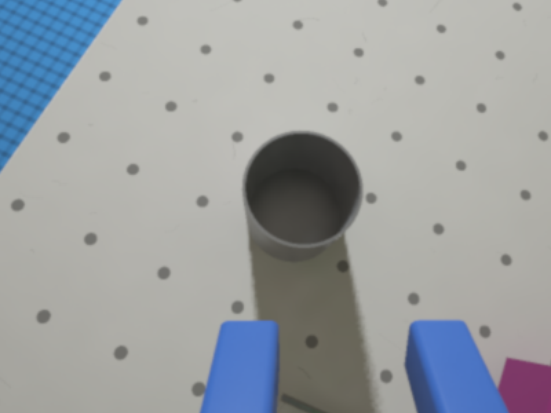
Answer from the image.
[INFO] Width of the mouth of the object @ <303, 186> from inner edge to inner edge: 43 mm
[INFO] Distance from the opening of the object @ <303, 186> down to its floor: 46 mm
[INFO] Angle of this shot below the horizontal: 77 deg
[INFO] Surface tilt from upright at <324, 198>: 90 deg
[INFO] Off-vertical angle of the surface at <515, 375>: 0 deg
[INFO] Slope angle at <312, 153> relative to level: 90 deg
